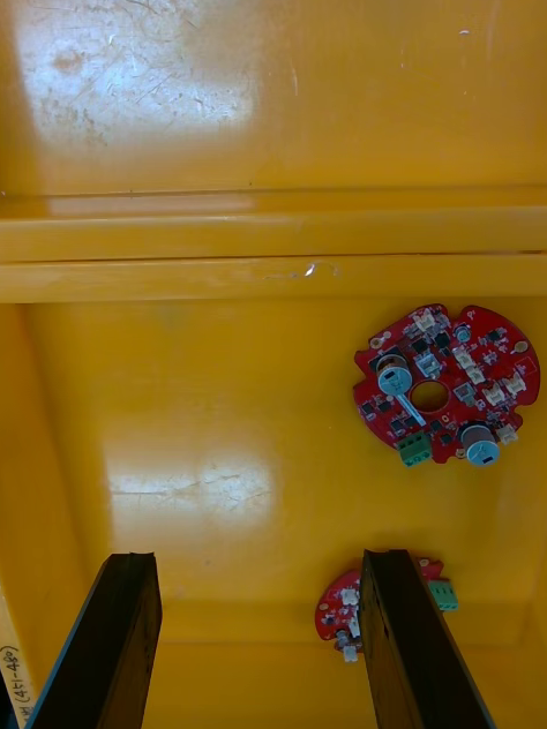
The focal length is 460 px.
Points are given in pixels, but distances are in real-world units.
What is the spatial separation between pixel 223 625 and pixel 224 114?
0.322 metres

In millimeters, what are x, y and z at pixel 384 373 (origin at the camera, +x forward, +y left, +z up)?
(221, -54, -4)

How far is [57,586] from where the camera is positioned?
277 mm

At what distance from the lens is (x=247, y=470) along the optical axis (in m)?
0.271

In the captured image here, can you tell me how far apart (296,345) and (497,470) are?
0.465 ft

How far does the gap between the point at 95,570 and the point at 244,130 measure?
288 mm

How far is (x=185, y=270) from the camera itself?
16.2 cm

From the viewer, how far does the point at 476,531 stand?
0.286 metres

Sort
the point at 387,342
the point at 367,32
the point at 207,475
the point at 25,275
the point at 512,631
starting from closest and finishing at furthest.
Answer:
the point at 25,275
the point at 367,32
the point at 387,342
the point at 207,475
the point at 512,631

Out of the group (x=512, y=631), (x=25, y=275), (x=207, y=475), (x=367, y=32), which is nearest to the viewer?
(x=25, y=275)

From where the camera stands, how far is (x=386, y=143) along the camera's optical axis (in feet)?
0.664

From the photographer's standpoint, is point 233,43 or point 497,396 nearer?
point 233,43

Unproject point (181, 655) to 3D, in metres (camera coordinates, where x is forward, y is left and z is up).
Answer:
(0.325, 0.066, -0.208)

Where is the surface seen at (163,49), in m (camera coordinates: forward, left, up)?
(0.188, 0.047, 0.136)

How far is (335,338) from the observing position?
0.780 ft

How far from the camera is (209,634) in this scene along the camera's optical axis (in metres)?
0.327

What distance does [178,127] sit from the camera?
20.1cm

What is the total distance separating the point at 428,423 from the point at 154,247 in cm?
17.3

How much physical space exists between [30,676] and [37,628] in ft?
0.080

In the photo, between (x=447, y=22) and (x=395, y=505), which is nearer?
(x=447, y=22)

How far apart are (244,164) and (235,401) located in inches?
4.85

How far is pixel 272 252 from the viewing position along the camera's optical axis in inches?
6.21
